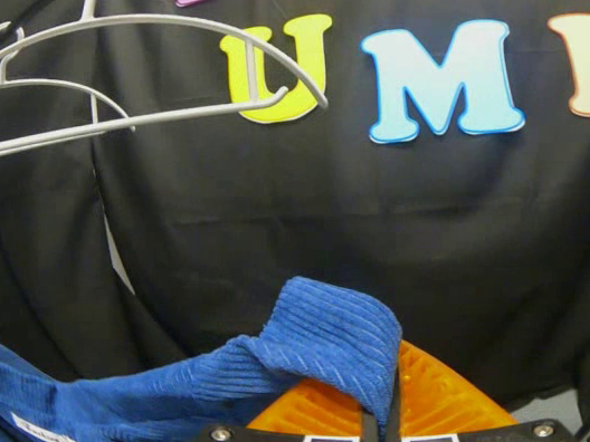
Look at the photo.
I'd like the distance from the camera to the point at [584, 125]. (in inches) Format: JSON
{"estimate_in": 21.6}
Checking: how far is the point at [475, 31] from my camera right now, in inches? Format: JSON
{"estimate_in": 23.7}
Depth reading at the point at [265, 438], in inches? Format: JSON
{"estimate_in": 3.0}
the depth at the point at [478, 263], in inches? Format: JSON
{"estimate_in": 26.7}
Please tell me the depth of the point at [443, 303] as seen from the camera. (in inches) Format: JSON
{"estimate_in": 28.6}
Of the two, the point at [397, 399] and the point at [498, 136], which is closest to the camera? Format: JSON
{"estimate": "point at [397, 399]"}
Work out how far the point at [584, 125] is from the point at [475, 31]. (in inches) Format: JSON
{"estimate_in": 13.6}
